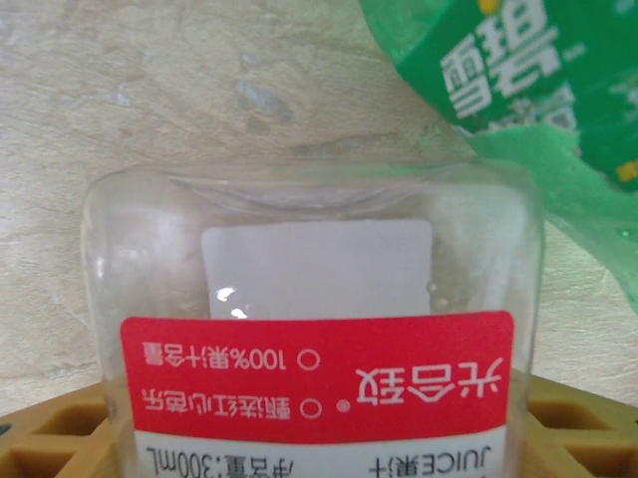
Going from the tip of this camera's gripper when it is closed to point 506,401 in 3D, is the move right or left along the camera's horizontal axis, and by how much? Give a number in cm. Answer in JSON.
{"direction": "right", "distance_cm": 2.6}

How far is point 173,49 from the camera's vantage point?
0.264ft

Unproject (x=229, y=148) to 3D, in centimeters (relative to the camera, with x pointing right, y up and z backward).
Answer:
(-1.9, 1.9, -8.6)

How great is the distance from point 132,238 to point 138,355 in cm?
1.7

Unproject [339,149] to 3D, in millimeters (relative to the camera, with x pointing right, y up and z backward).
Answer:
(6, 20, -88)

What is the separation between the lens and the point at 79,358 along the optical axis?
0.097m

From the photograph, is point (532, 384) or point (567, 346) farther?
point (567, 346)

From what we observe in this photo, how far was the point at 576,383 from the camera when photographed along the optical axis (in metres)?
0.108

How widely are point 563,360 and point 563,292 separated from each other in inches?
0.82

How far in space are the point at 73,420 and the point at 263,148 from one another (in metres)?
0.065

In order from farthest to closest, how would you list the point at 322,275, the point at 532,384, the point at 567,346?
the point at 567,346, the point at 532,384, the point at 322,275

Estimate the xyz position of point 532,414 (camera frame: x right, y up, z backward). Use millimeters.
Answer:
(39, -32, -69)

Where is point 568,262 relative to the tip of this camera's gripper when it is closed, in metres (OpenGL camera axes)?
(0.064, 0.028, -0.005)

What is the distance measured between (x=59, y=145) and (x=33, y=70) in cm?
1.6

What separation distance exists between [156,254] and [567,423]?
0.077m

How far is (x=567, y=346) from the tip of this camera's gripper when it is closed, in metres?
0.069

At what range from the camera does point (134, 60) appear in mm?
80

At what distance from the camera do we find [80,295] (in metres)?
0.093

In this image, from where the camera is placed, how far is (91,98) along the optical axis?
82 mm

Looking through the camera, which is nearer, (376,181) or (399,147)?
(376,181)

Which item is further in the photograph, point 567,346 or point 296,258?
point 567,346

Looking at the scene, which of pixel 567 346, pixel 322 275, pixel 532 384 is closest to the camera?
pixel 322 275

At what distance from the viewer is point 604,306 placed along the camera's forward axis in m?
0.102

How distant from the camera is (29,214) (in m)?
0.087

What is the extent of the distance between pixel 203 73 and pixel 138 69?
14mm

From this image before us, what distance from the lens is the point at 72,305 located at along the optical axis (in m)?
0.093
